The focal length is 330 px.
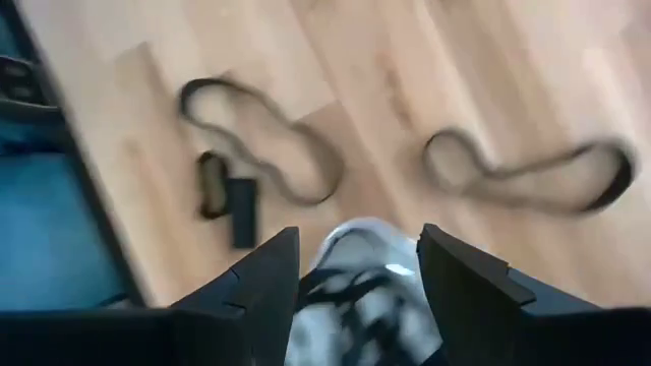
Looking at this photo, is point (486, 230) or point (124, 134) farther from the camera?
point (124, 134)

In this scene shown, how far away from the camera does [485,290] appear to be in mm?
67

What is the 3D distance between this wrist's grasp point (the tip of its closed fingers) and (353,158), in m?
0.161

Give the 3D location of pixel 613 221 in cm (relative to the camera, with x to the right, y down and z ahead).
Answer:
(21.2, 2.9, 24.6)

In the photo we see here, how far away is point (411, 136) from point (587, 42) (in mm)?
146

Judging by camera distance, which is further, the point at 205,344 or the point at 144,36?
the point at 144,36

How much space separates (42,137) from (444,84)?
543 millimetres

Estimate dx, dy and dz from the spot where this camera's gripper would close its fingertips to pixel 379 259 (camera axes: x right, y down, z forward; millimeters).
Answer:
(28, 43, 155)

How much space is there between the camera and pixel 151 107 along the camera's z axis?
0.283 metres

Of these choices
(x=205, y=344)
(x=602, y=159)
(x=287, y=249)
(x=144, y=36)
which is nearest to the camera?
(x=205, y=344)

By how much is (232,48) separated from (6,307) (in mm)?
438

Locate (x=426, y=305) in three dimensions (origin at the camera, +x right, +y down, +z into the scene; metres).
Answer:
(0.075, 0.097, 0.261)

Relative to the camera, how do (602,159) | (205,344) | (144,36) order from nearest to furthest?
(205,344), (602,159), (144,36)

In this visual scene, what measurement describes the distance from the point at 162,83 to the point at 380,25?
18.9cm

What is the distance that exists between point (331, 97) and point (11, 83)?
0.812 feet

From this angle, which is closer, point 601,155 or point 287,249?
point 287,249

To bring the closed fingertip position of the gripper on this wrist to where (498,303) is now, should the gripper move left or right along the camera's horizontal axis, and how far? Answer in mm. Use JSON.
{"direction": "right", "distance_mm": 21}

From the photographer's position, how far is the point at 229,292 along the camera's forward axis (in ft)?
0.204

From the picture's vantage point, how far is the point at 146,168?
0.933 ft

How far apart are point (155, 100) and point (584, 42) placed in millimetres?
344

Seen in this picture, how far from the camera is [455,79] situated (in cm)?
25.6

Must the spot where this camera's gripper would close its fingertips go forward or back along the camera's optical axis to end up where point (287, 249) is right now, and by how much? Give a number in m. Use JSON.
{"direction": "back", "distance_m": 0.025}

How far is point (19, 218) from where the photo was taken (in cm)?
39.8

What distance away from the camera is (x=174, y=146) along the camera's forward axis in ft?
0.923

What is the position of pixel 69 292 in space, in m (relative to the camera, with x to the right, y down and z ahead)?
(-0.345, 0.144, 0.431)

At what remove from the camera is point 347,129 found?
0.871 ft

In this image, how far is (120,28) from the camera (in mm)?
284
